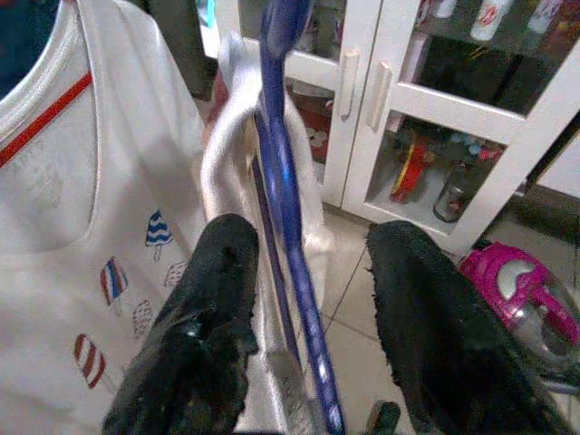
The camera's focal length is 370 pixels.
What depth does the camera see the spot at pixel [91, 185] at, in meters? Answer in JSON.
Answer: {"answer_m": 0.305}
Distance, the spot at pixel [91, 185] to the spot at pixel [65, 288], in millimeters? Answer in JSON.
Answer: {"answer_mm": 86}
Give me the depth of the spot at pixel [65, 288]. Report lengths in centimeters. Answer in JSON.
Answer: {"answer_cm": 29.2}
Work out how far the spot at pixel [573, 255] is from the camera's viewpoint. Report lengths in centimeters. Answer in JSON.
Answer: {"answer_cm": 94.8}
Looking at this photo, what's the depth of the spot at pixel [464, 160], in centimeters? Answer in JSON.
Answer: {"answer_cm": 82.3}
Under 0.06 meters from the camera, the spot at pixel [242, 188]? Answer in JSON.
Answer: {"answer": false}
